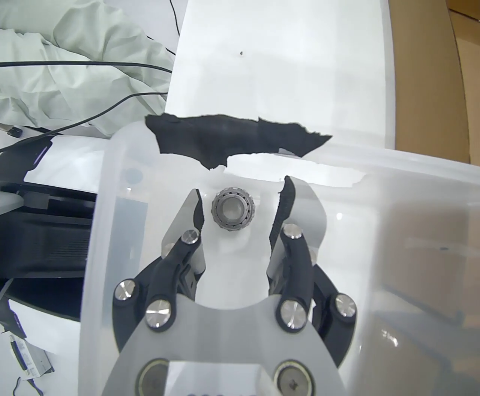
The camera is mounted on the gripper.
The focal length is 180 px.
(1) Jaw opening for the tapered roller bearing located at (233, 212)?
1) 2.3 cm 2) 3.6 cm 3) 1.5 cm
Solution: 2
